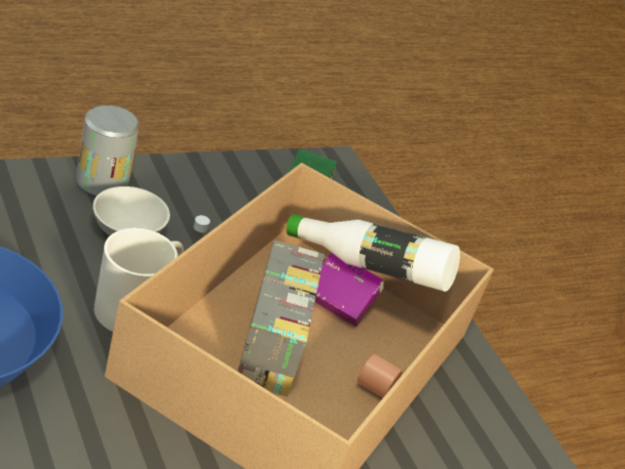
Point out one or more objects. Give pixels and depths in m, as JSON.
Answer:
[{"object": "box", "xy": [281, 318], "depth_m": 1.304}]

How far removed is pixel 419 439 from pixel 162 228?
43.7 cm

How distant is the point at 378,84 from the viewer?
13.070 ft

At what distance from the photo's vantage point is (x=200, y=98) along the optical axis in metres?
3.617

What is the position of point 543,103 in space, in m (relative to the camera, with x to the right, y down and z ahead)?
(0.866, -0.493, 4.189)

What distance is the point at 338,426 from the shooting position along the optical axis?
132.5cm

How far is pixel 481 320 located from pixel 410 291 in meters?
1.595

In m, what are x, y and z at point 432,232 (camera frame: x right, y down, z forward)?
(0.359, -0.007, 3.352)

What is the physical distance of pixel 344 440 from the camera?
1.149m

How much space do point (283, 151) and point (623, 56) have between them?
3.300 m

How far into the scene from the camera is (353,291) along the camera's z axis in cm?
146.4

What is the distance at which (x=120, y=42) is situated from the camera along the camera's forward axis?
12.358 ft

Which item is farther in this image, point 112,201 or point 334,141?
point 334,141

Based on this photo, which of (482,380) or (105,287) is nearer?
(105,287)

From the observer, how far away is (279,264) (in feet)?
4.530

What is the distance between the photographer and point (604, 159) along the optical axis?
3.965 m

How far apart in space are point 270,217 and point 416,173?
2115 millimetres

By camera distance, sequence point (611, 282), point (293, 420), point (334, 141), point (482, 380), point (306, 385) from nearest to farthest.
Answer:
point (293, 420), point (306, 385), point (482, 380), point (611, 282), point (334, 141)
